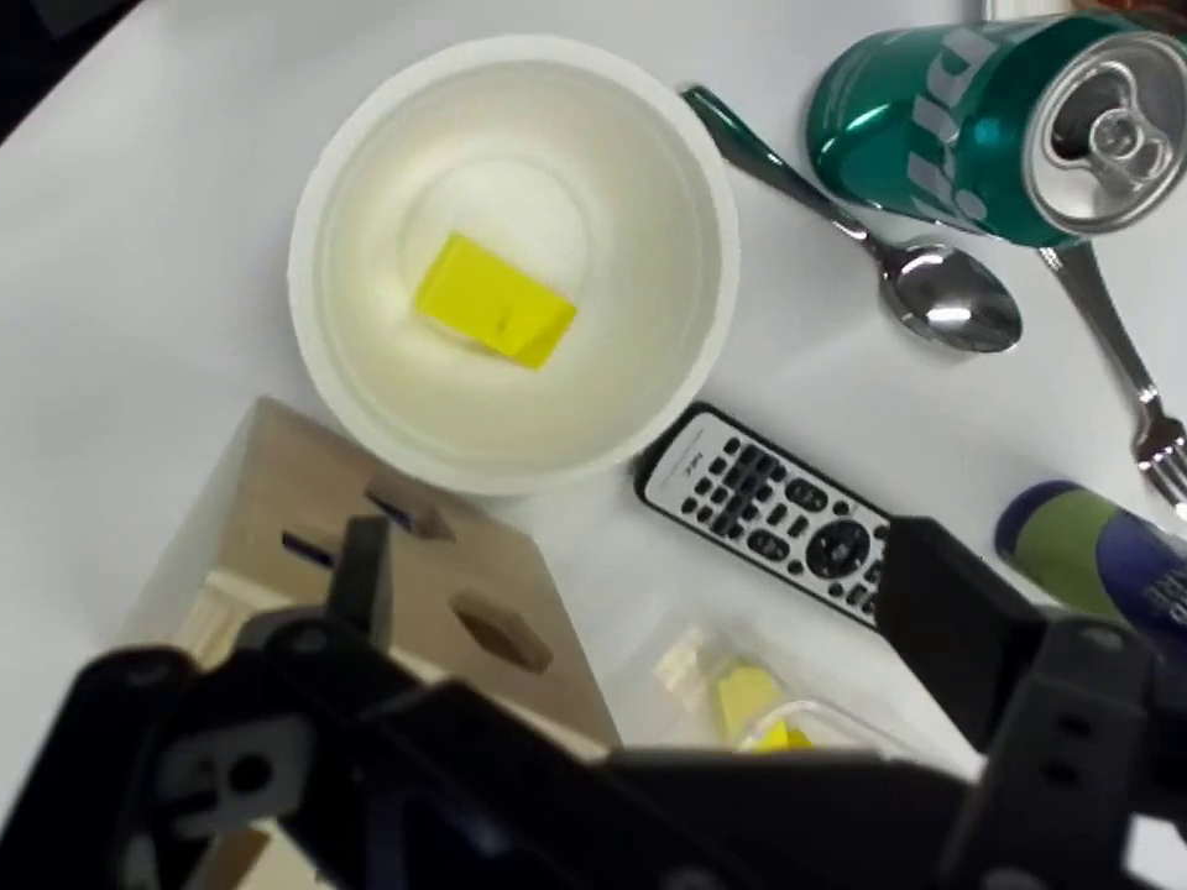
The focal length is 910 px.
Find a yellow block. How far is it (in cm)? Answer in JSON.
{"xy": [480, 298], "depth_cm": 35.7}
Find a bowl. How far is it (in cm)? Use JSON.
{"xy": [523, 146], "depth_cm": 34.5}
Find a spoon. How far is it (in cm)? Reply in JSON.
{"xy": [946, 298], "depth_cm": 38.9}
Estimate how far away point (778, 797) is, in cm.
9.1
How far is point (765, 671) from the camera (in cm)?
44.2
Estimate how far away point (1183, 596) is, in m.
0.360
